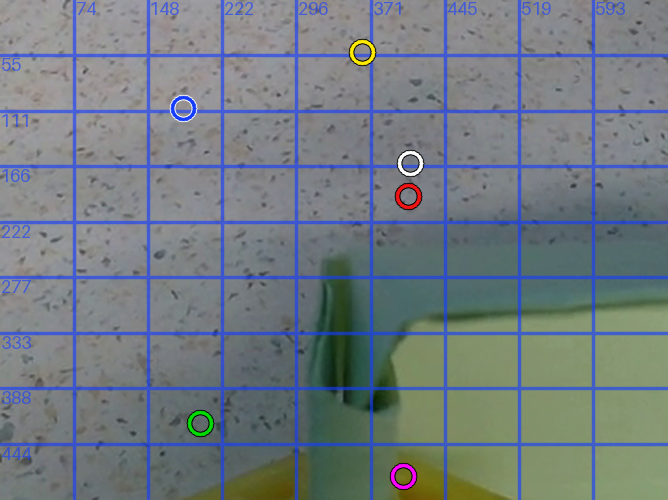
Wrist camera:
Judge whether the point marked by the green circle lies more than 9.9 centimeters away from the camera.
Yep.
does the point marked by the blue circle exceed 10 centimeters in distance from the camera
Yep.
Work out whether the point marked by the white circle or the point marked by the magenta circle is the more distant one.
point marked by the white circle
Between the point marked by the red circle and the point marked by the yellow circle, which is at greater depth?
point marked by the yellow circle
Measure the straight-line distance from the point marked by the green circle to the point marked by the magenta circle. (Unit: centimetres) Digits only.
11.2
